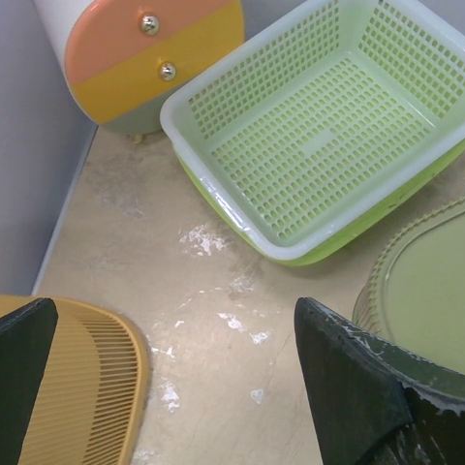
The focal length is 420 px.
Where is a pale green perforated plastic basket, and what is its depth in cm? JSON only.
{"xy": [332, 113], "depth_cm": 60.3}
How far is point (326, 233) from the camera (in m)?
0.445
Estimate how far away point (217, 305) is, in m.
0.552
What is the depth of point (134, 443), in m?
0.510
